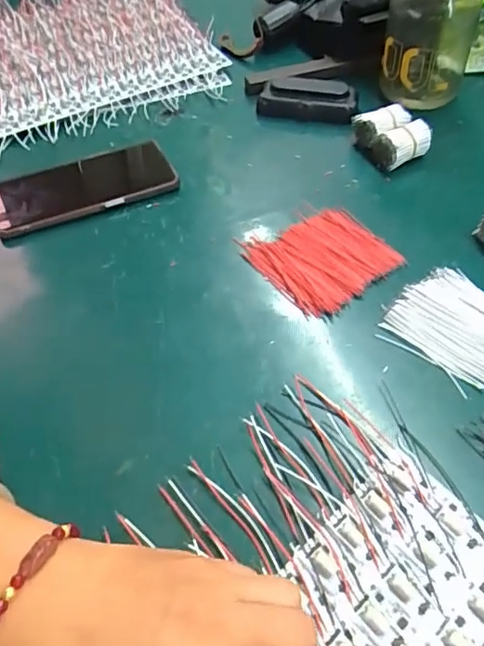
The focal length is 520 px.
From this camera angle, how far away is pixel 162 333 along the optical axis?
1.272 ft

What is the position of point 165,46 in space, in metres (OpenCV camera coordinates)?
(-0.090, -0.328, 0.604)

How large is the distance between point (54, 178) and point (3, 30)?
28.5cm

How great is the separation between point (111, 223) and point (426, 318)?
0.279m

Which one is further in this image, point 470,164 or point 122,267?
point 470,164

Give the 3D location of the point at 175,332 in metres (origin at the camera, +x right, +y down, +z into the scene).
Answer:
(-0.049, 0.006, 0.388)

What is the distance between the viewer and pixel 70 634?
8.47 inches

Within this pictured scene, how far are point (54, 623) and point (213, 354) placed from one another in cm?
19.3

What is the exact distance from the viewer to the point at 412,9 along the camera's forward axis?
1.580 feet

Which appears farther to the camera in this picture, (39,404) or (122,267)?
(122,267)

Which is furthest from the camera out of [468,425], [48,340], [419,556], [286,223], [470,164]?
[470,164]

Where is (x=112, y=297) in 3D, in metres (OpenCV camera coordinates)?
(-0.099, -0.020, 0.405)

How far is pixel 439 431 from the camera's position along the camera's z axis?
333 mm

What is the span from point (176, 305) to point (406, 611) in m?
0.247

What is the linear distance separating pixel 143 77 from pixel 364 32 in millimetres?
249

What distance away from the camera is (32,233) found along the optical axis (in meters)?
0.446

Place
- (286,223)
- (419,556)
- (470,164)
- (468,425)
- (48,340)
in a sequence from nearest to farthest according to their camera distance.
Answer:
(419,556) < (468,425) < (48,340) < (286,223) < (470,164)

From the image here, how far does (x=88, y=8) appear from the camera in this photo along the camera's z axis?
65.8 centimetres

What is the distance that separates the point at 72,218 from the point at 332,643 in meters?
0.368

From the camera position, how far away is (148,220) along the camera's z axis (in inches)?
18.16

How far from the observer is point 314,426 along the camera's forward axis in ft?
1.111

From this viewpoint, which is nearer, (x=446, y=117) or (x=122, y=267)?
(x=122, y=267)

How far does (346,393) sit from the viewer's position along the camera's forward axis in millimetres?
351
